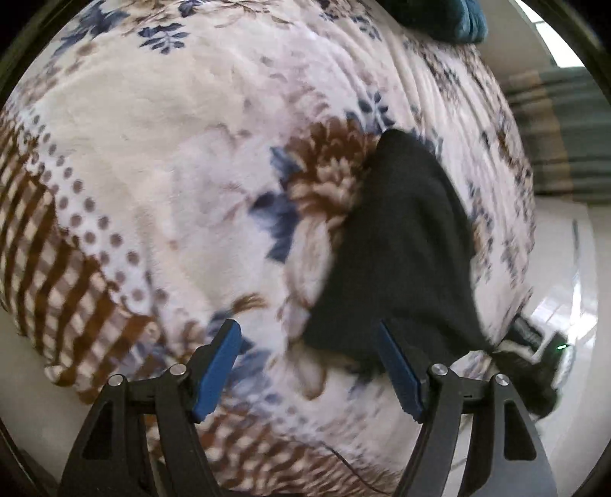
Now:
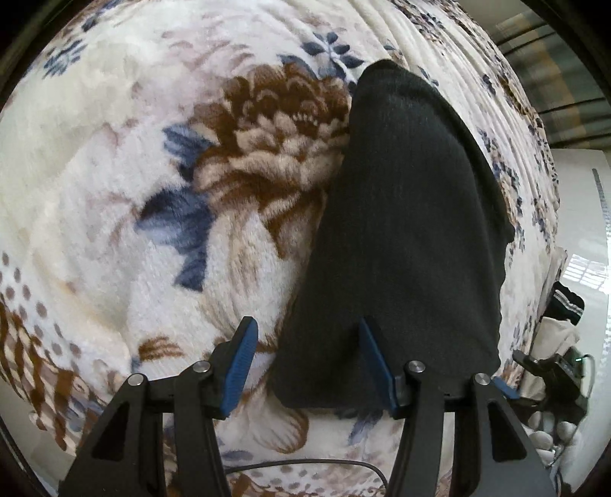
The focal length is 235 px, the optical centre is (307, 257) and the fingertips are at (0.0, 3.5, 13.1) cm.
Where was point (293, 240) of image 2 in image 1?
[339, 242]
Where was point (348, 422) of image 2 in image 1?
[352, 378]
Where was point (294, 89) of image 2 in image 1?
[351, 141]
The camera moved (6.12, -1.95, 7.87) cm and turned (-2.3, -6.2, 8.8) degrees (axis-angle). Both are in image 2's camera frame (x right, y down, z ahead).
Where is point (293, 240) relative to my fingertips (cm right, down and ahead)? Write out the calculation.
Same point in image 1: (339, 242)
Lens distortion: small
With the camera's turn undone = (339, 242) rotated by (2.3, 6.2, -8.8) degrees = (362, 225)
Parallax in x = 362 - 293 = 69 px
Pixels from centre = 362 - 307 = 55 px
Depth = (focal length · move right - pixels from centre · move ahead) / parallax = (235 · 6.12 - 55 · 7.87) / 69 = (1438.2 - 432.85) / 69 = 1005.35 / 69 = 14.6 cm
Right of the camera = (x - centre x) · depth / focal length = (293 - 307) · 14.6 / 235 = -0.9 cm
Down from the camera = (y - centre y) · depth / focal length = (240 - 257) · 14.6 / 235 = -1.1 cm
Offset = (right, down, depth) - fingertips = (-0.9, -1.1, 14.6) - (0.0, 3.5, 13.1) = (-0.9, -4.6, 1.5) cm
Between the fingers? no
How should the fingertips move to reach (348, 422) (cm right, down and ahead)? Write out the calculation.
Same point in image 1: (352, 378)
Lens distortion: too large to triangulate
Estimated depth ≈ 15.5 cm
Right of the camera ≈ 3.3 cm
Down from the camera ≈ 13.4 cm
Offset = (right, down, depth) - fingertips = (3.3, 13.4, 15.5) - (0.0, 3.5, 13.1) = (3.3, 9.9, 2.4) cm
Between the fingers? no
